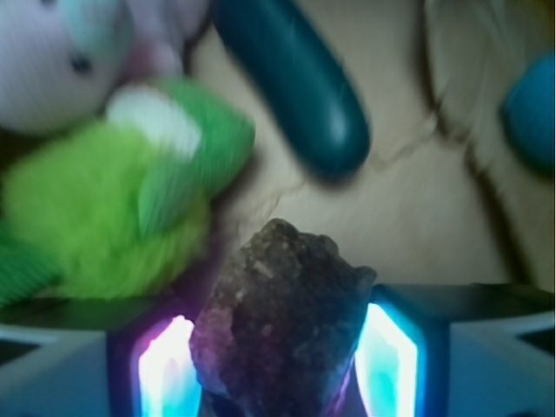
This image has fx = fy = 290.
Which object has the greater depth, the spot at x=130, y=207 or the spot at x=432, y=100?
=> the spot at x=432, y=100
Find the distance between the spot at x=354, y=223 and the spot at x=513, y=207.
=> ~7.0 cm
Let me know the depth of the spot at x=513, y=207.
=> ~11.2 cm
